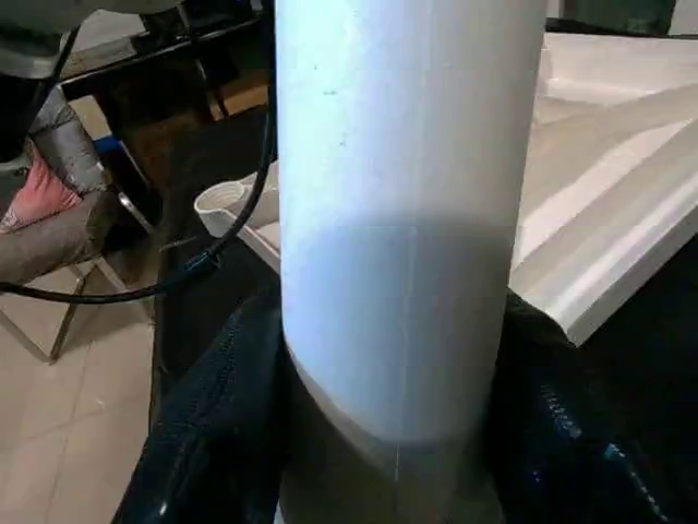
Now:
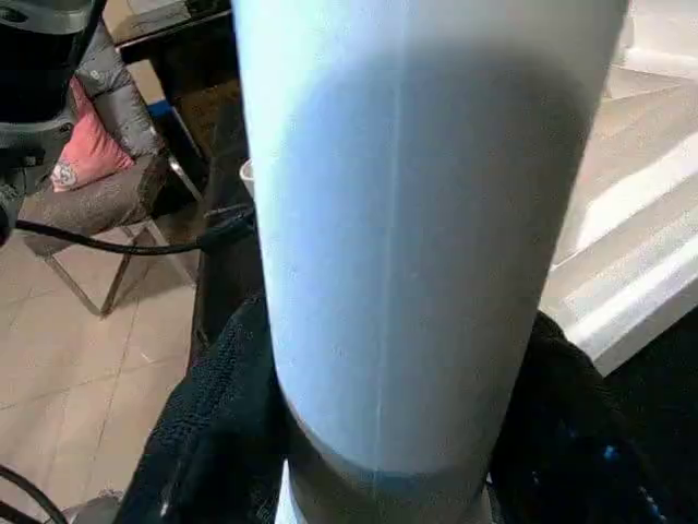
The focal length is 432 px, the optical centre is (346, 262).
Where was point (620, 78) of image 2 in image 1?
[544, 104]
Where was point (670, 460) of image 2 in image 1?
hidden
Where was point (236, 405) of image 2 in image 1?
on the gripper
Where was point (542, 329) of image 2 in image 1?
on the gripper
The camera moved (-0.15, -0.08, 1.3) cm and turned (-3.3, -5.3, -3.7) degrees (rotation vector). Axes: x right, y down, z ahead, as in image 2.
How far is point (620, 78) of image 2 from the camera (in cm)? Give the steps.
In image 1: (544, 104)
Lens distortion: small
With the camera's turn undone = (544, 104) rotated by (3.3, 5.3, 3.7) degrees = (612, 82)
Disparity in x = 612 - 620 = -8 px, too small to triangulate
Depth by eye ≈ 42.9 cm
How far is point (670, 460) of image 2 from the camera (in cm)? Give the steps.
In image 1: hidden, so can't triangulate
Depth by eye ≈ 20.0 cm
